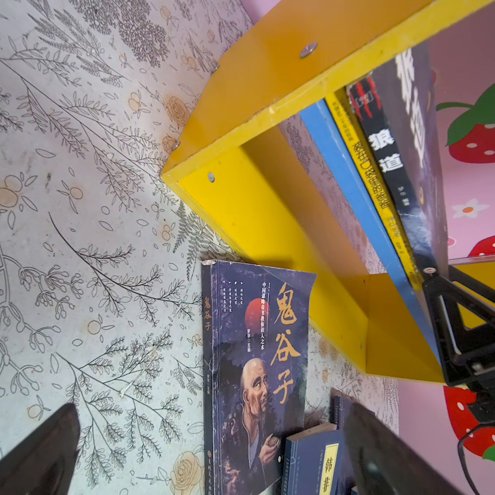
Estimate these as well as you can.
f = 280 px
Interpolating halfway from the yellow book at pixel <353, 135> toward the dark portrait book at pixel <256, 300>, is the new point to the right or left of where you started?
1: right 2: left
2

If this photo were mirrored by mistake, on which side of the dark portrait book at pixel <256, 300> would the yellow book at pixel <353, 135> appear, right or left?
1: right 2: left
2

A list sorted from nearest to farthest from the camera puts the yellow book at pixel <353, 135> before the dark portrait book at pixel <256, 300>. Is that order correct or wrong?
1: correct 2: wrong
1

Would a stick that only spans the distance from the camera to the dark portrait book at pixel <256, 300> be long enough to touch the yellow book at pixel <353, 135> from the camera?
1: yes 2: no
1

